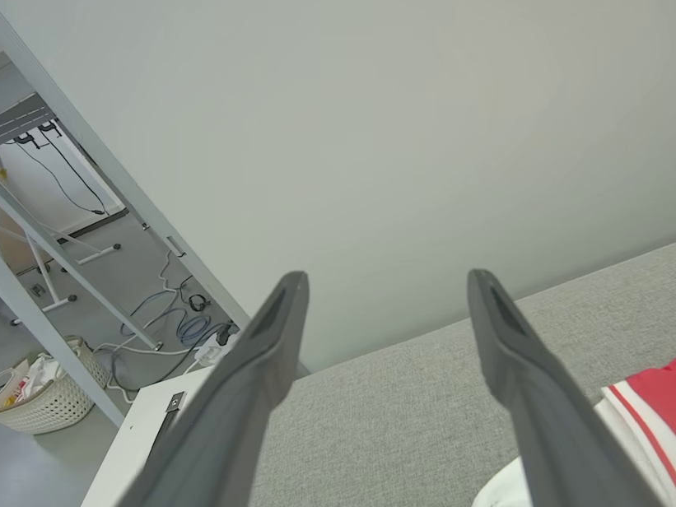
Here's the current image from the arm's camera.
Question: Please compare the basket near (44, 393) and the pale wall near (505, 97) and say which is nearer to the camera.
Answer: pale wall

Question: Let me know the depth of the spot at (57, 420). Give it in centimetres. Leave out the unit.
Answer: 112.2

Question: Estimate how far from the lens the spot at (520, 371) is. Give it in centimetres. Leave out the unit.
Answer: 7.7

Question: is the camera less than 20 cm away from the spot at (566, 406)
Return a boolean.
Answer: true

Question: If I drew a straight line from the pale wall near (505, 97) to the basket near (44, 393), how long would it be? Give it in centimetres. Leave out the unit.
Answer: 126.3

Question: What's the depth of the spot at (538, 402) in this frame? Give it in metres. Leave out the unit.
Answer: 0.070

